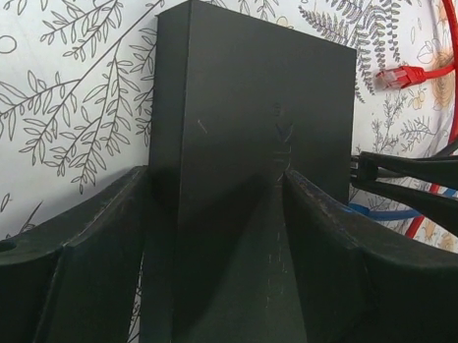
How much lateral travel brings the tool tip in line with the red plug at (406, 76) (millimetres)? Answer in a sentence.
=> With respect to the gripper tips, the lateral displacement of the red plug at (406, 76) is 123 mm right.
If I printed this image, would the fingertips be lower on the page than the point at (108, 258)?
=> No.
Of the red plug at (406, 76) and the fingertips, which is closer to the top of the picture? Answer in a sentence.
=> The red plug at (406, 76) is closer to the top edge than the fingertips.
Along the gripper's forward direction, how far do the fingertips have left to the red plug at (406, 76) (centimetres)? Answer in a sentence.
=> Depth-wise, along the approach, the red plug at (406, 76) lies in front of the fingers by 10.7 cm.
